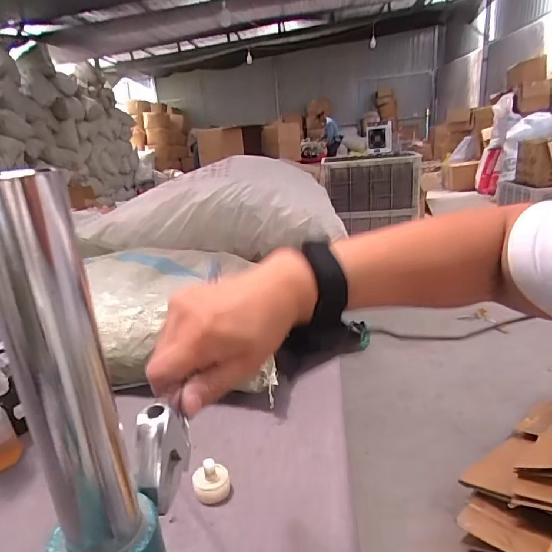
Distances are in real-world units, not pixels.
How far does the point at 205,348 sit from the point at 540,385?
1.881 metres

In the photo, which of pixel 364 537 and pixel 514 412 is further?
pixel 514 412

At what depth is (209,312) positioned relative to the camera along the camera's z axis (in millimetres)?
270

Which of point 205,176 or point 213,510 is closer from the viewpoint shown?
point 213,510

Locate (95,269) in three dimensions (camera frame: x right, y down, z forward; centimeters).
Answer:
(-36.9, -1.4, 86.9)

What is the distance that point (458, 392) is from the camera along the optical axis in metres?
1.649

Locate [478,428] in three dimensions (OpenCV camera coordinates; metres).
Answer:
(0.723, 0.550, 1.595)

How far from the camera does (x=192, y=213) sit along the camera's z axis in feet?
3.767

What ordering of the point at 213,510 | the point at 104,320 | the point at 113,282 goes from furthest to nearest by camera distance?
the point at 113,282 → the point at 104,320 → the point at 213,510

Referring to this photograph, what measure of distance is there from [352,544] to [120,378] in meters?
0.424

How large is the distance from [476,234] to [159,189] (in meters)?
0.980

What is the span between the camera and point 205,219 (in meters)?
1.169

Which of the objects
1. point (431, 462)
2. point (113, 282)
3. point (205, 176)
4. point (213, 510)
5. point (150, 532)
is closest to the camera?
point (150, 532)

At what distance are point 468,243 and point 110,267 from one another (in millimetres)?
705

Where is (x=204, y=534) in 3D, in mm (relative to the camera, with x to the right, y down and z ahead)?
(-69, 248, 407)

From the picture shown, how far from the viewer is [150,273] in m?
0.865

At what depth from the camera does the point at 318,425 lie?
1.758 feet

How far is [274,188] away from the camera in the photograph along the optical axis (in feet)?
4.057

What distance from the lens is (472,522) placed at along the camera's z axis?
1.116 m

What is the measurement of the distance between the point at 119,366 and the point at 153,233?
1.876 ft

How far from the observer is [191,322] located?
0.874 feet

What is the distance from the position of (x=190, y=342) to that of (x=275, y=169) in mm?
1132

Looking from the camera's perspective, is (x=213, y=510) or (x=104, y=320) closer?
(x=213, y=510)
